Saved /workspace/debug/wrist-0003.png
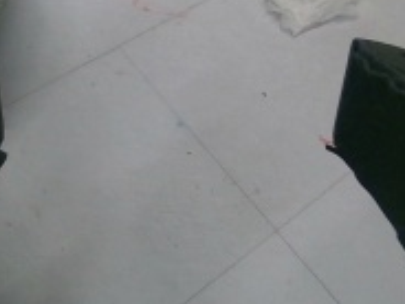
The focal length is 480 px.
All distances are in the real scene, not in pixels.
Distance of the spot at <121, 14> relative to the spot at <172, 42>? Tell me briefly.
Roughly 0.026 m in a straight line.
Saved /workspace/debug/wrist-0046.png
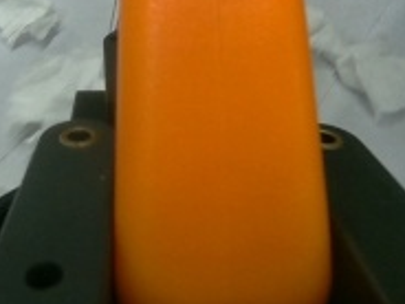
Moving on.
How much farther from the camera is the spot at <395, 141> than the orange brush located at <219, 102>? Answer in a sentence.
The spot at <395, 141> is 0.158 m farther back.
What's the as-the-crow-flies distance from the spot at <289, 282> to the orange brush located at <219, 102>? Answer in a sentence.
It comes to 0.025 m.
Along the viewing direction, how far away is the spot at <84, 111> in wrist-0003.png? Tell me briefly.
0.174 m from the camera.
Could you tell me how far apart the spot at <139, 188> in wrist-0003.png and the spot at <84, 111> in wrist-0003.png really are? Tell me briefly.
Approximately 0.037 m.
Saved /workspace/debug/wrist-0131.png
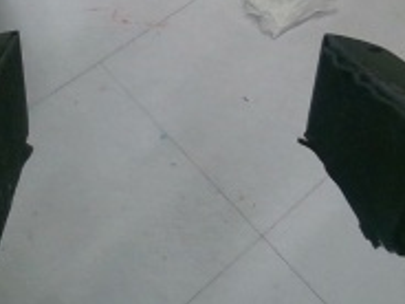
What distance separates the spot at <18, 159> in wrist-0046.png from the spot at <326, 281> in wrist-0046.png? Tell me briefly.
0.156 m or so.
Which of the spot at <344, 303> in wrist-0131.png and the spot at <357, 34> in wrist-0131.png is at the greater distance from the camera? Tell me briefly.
Probably the spot at <357, 34> in wrist-0131.png.
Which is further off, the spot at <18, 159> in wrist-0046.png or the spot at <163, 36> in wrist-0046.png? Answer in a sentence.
The spot at <18, 159> in wrist-0046.png, it's more distant.
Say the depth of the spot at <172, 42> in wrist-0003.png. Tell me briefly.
0.194 m from the camera.
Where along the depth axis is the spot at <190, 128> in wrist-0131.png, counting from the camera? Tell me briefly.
Around 0.183 m.
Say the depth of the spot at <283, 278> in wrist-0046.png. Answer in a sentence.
It's about 0.065 m away.
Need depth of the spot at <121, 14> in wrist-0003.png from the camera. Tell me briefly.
Around 0.197 m.
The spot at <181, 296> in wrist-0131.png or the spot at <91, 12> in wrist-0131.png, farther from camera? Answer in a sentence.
That's the spot at <91, 12> in wrist-0131.png.
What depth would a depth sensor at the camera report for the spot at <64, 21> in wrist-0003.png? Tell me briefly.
Around 0.191 m.
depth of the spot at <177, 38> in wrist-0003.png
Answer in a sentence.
The camera is 0.195 m from the spot at <177, 38> in wrist-0003.png.
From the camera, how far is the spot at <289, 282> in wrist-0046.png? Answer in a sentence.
That's 0.065 m.
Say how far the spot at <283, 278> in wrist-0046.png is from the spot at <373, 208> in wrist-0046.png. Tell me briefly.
~0.018 m
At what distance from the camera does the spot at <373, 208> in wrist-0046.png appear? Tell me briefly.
Depth: 0.072 m.
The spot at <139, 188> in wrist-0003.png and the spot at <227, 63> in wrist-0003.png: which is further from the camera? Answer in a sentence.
The spot at <227, 63> in wrist-0003.png is the more distant one.
